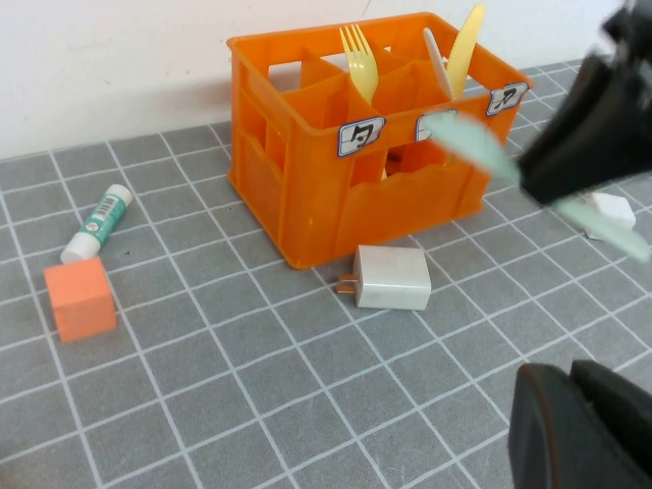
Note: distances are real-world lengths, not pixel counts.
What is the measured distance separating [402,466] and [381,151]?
221 millimetres

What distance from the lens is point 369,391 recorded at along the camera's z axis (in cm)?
42.1

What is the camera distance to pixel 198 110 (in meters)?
0.617

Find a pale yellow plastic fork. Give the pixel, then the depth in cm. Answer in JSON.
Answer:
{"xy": [359, 63], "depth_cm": 49.2}

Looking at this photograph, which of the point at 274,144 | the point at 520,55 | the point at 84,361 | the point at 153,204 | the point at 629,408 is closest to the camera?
the point at 629,408

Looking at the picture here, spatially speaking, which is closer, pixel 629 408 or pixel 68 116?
pixel 629 408

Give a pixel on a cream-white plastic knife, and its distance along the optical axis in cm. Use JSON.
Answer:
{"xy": [435, 60], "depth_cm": 48.6}

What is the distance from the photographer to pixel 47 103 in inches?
21.47

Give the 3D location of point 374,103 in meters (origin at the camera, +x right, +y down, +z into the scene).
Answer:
(0.042, -0.121, 0.498)

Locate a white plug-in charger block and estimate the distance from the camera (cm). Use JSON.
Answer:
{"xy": [392, 278], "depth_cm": 46.5}

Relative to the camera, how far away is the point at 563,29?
0.795 m

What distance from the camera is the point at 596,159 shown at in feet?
0.971

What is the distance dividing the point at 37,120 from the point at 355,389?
1.217 feet

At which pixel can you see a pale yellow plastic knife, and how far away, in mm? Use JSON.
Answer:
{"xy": [468, 39], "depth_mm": 491}

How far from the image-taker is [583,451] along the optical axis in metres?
0.080

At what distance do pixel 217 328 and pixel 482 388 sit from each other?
192 mm

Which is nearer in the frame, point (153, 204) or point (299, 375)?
point (299, 375)

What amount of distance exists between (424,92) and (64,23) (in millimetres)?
299

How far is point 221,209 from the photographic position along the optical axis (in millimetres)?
538

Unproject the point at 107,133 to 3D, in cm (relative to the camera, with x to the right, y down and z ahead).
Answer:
(-20.5, -11.3, 59.1)

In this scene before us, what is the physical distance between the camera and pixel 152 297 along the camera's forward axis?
1.501ft
